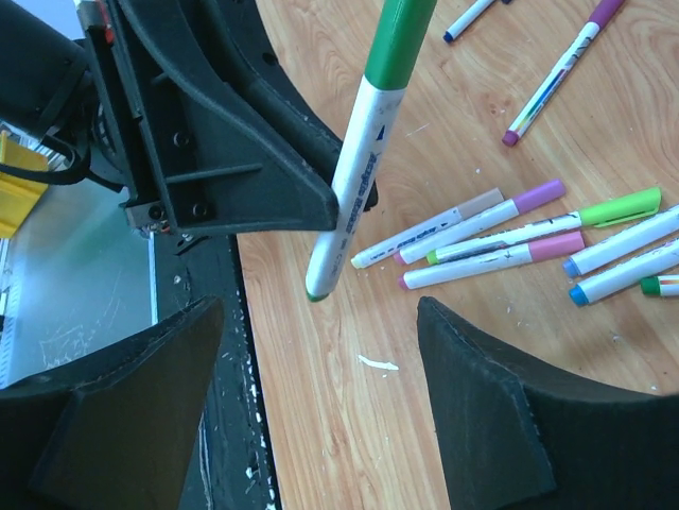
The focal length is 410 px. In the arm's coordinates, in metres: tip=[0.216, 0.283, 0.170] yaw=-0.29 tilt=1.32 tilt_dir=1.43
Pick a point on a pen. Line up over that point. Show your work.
Pen: at (404, 20)
Spot straight below the gripper: (448, 363)
Offset right in the picture ~ 0.059 m (measured in the arm's xy plane; from this camera angle, the point appears left of the landing spot)
Offset up in the picture ~ 0.048 m
Picture right, in the arm's axes = (cos(yaw), sin(yaw)) = (cos(-0.29), sin(-0.29)) = (0.958, -0.286)
Picture up, in the arm's axes = (-sin(yaw), cos(yaw)) = (0.286, 0.958)
Move = offset right * picture right + offset up * picture up = 0.059 * (0.958, -0.286) + 0.048 * (0.286, 0.958) = (0.070, 0.029) m
New position = tip + move = (0.216, 0.283) + (0.070, 0.029) = (0.286, 0.312) m
Distance to move = sqrt(0.070**2 + 0.029**2) = 0.076 m
Lined up before moving (within 0.02 m)? 0.076 >= 0.02, so no
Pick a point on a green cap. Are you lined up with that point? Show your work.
Green cap: at (628, 207)
Spot straight below the gripper: (448, 363)
Offset right in the picture ~ 0.120 m
Offset up in the picture ~ 0.077 m
Picture right, in the arm's axes = (cos(yaw), sin(yaw)) = (cos(-0.29), sin(-0.29)) = (0.958, -0.286)
Picture up, in the arm's axes = (-sin(yaw), cos(yaw)) = (0.286, 0.958)
Move = offset right * picture right + offset up * picture up = 0.120 * (0.958, -0.286) + 0.077 * (0.286, 0.958) = (0.137, 0.039) m
New position = tip + move = (0.216, 0.283) + (0.137, 0.039) = (0.353, 0.322) m
Distance to move = sqrt(0.137**2 + 0.039**2) = 0.142 m
Lined up (within 0.02 m)? 0.142 >= 0.02, so no
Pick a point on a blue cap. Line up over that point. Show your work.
Blue cap: at (576, 292)
Spot straight below the gripper: (448, 363)
Offset right in the picture ~ 0.084 m
Offset up in the picture ~ 0.031 m
Picture right, in the arm's axes = (cos(yaw), sin(yaw)) = (cos(-0.29), sin(-0.29)) = (0.958, -0.286)
Picture up, in the arm's axes = (-sin(yaw), cos(yaw)) = (0.286, 0.958)
Move = offset right * picture right + offset up * picture up = 0.084 * (0.958, -0.286) + 0.031 * (0.286, 0.958) = (0.089, 0.006) m
New position = tip + move = (0.216, 0.283) + (0.089, 0.006) = (0.305, 0.289) m
Distance to move = sqrt(0.089**2 + 0.006**2) = 0.089 m
Lined up before moving (within 0.02 m)? 0.089 >= 0.02, so no
